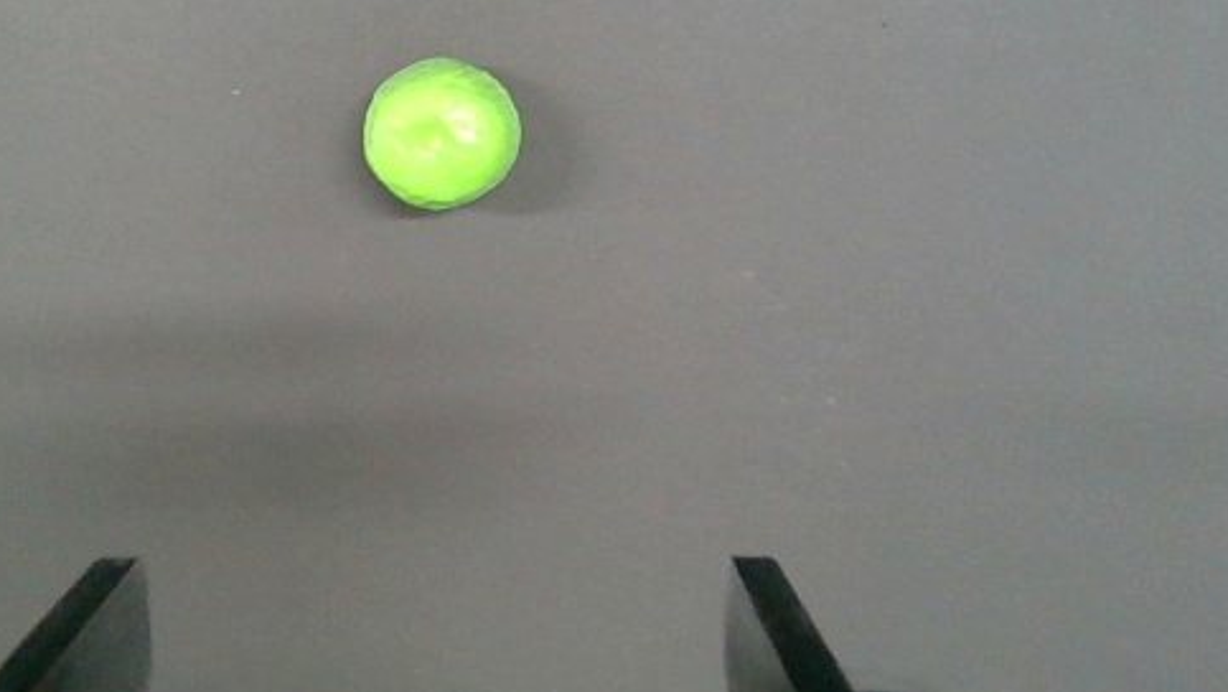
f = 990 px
Estimate the distance from the camera to the apple. Roughly is fine. Spell it out. Forty-five centimetres.
Tell me the width of the apple in the real world. Roughly is fine. Spell it out. Eight centimetres.
